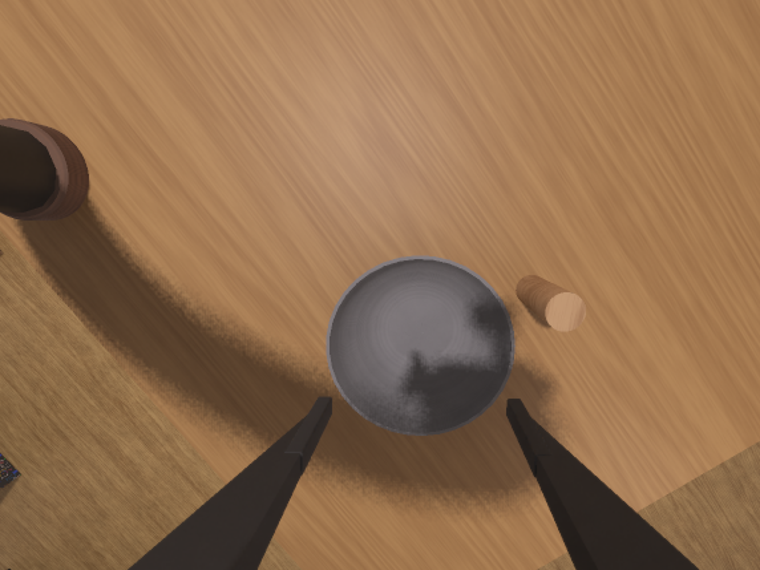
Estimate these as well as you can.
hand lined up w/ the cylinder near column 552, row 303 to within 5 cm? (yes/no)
No
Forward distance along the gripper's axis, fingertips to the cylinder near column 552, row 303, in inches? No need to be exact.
4
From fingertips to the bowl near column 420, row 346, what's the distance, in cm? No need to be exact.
18
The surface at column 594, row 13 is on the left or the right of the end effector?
right
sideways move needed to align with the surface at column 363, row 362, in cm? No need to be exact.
6 to the left
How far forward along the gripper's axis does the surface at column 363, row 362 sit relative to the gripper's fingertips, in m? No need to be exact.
0.16
